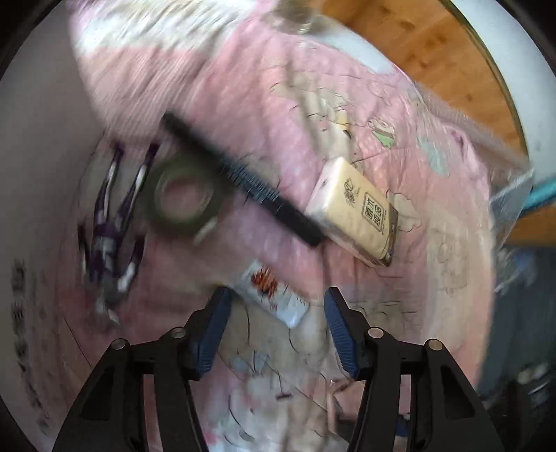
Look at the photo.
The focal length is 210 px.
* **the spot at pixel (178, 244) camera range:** 4.5 in.
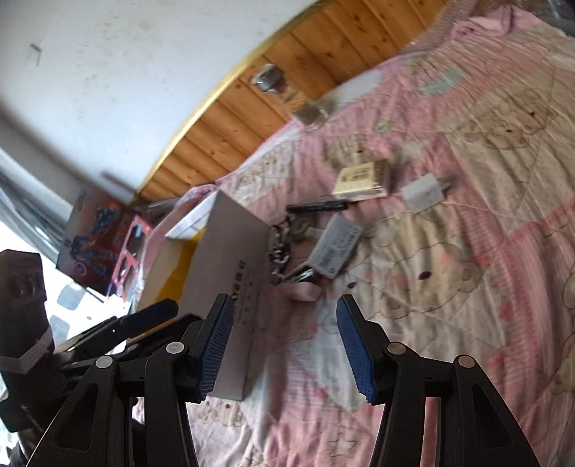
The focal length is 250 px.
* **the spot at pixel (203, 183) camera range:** 34.5 in.
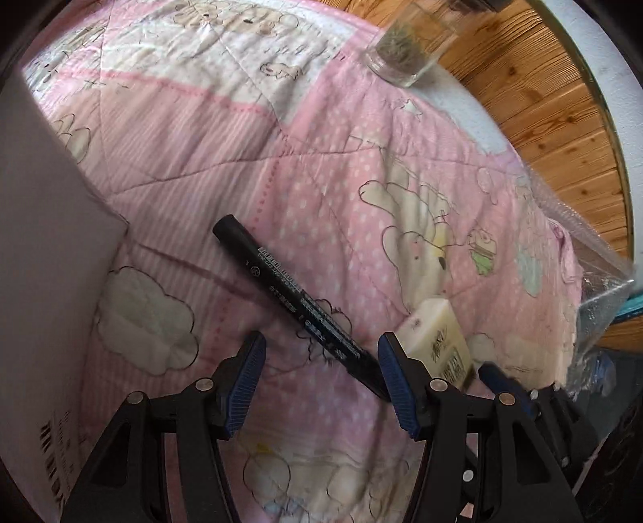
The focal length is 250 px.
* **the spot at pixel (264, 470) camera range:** 4.2 in.
